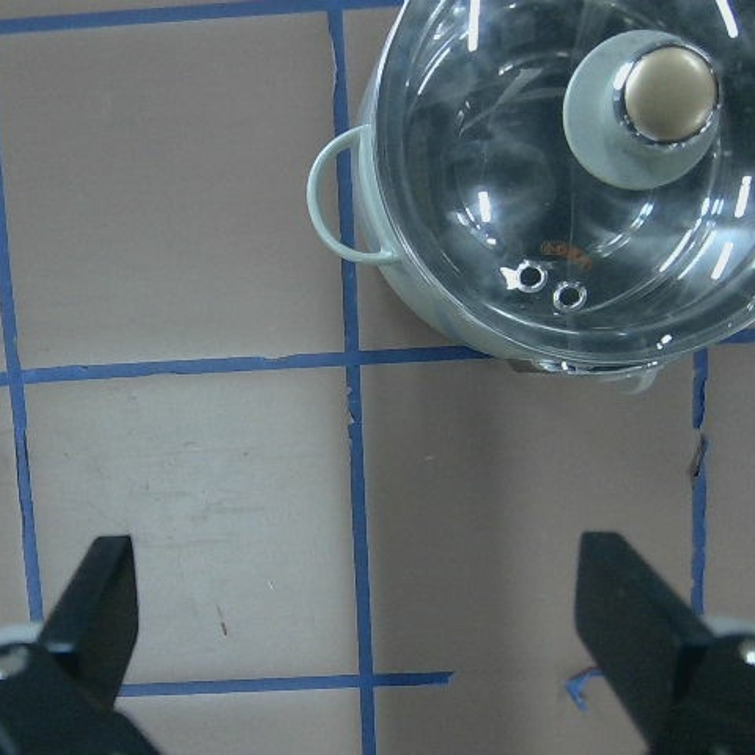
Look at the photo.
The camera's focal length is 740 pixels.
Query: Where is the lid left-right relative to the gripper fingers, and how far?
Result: Right 11.2 centimeters
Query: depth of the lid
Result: Approx. 33.5 centimeters
